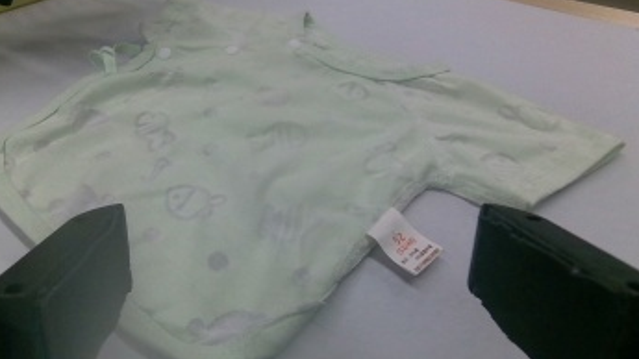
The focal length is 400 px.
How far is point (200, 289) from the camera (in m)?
0.157
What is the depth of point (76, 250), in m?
0.074
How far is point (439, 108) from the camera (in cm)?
23.8
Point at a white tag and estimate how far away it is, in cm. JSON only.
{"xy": [410, 248], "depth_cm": 16.5}
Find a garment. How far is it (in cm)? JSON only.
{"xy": [258, 136], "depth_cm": 22.1}
